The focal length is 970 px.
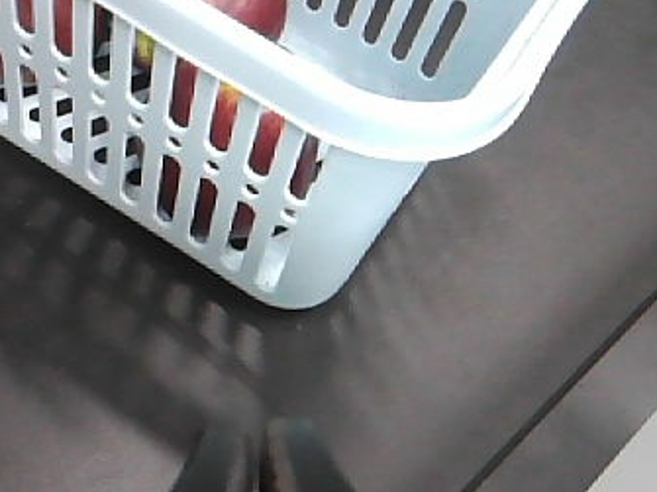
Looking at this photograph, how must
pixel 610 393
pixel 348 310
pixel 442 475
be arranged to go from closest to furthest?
pixel 610 393 < pixel 442 475 < pixel 348 310

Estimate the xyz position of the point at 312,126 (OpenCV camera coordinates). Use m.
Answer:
(-0.004, -0.033, 0.271)

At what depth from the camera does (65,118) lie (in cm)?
38.9

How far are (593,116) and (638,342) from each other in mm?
189

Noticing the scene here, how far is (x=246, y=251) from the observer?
14.29 inches

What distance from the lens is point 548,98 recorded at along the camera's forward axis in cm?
50.8

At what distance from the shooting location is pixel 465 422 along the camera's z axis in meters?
0.39

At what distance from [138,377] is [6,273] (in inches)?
2.65

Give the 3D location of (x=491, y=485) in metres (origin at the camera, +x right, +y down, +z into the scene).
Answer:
(0.050, 0.075, 0.307)

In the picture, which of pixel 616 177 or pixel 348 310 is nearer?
pixel 348 310

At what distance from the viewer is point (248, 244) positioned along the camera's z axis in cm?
35.8

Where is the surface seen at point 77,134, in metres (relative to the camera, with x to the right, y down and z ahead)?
(-0.095, -0.042, 0.361)

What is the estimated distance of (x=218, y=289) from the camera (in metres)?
0.39

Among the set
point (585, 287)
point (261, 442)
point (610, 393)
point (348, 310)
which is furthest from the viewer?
point (585, 287)

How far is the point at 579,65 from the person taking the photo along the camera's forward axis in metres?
0.53

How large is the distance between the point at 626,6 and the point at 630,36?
2.4 cm

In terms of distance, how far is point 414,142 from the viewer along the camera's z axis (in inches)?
10.66

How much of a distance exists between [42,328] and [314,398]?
10.8 cm

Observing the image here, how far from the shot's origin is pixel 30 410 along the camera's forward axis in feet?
1.12

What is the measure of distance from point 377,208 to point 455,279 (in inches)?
4.25

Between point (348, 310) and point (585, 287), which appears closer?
point (348, 310)

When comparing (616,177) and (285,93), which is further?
(616,177)

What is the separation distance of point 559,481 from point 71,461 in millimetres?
164
